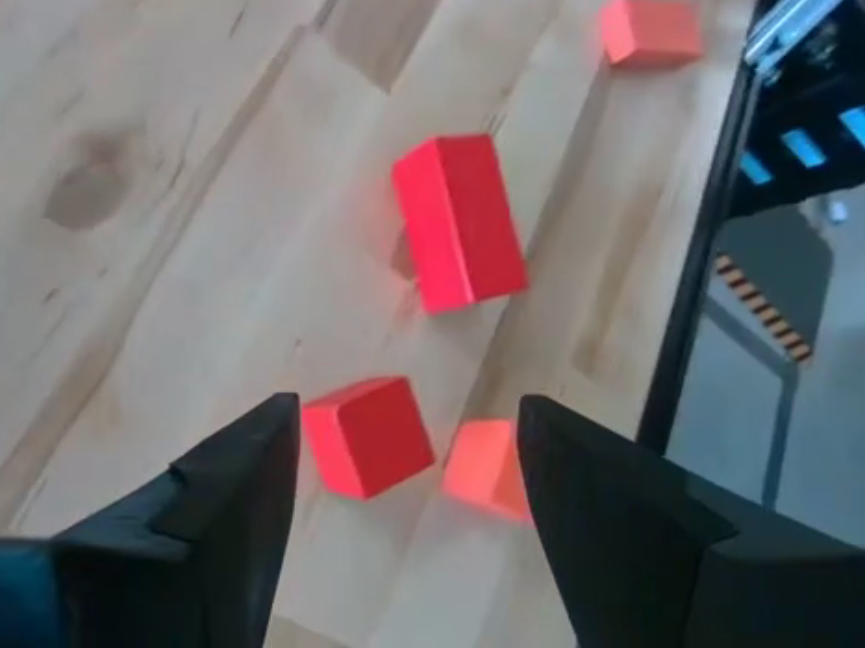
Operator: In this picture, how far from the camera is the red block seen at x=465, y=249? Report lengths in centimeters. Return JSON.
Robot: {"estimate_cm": 21.4}
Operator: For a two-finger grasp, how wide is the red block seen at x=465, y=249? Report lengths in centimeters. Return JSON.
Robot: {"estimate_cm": 3.9}
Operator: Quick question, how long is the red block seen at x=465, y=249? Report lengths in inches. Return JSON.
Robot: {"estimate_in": 2.4}
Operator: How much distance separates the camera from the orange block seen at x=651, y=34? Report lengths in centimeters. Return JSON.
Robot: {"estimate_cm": 30.7}
